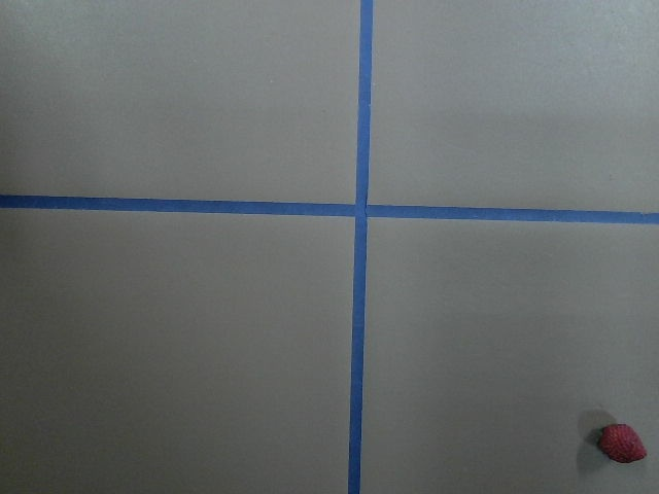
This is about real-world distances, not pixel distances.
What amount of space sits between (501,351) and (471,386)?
39 millimetres

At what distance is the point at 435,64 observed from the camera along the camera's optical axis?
384 millimetres

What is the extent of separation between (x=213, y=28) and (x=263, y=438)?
0.332 meters

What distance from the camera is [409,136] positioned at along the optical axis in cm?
38.6

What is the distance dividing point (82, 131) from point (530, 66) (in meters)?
0.362

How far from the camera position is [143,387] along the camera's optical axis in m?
0.387

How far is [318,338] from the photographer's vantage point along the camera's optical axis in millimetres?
390

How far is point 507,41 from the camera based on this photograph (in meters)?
0.386

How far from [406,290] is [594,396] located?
18.3 centimetres

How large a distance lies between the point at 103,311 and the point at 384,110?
0.277 metres

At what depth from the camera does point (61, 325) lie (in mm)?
382

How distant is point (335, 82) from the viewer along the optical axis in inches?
15.05

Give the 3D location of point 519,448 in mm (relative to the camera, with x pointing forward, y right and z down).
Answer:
(400, 158, 166)

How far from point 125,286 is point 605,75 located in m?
0.426

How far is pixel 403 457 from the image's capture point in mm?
397

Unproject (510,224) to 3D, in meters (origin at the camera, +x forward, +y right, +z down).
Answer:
(0.393, 0.148, -0.020)

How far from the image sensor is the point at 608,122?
1.286 feet

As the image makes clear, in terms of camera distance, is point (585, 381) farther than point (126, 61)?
Yes

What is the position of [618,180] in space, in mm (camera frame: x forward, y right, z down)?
(394, 238, -57)
